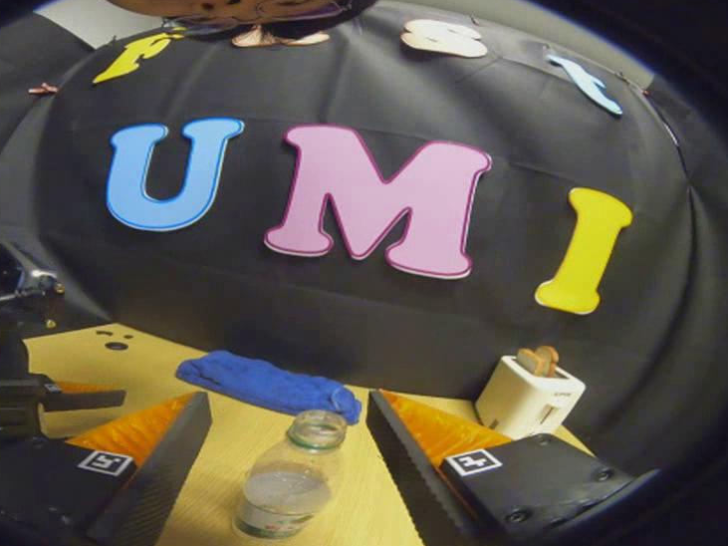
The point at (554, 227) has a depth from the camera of 63.6 centimetres.
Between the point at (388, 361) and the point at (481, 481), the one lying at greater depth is the point at (388, 361).
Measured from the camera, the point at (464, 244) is 64.2 centimetres away.
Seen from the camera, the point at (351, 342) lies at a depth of 67.9 centimetres.
